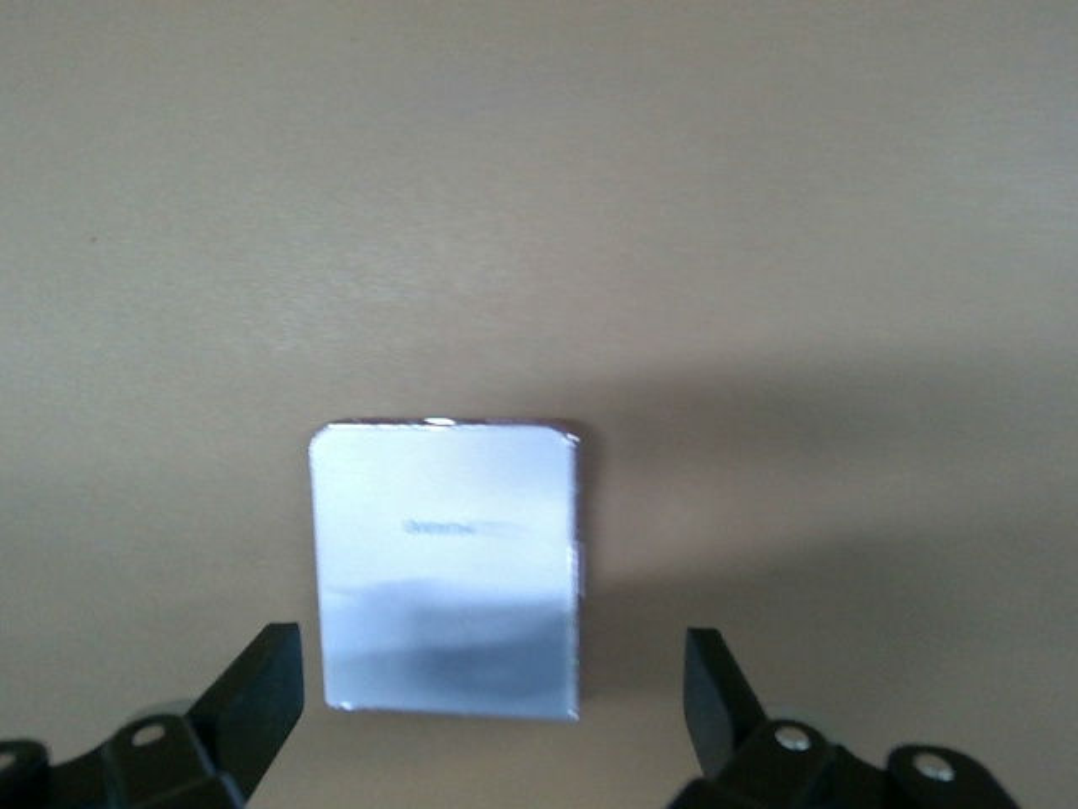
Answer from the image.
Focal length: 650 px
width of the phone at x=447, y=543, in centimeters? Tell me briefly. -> The phone at x=447, y=543 is roughly 7.3 cm across.
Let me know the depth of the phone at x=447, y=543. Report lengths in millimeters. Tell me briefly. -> The depth of the phone at x=447, y=543 is 177 mm.
